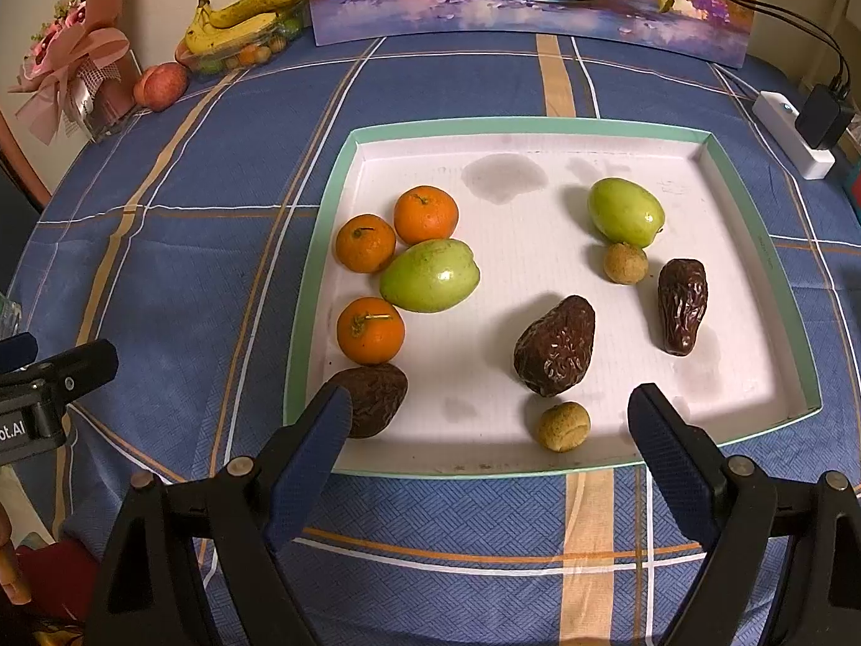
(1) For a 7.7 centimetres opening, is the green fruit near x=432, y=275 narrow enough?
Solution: Yes
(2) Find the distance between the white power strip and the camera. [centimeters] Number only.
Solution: 30.2
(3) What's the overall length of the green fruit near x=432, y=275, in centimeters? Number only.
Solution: 5.1
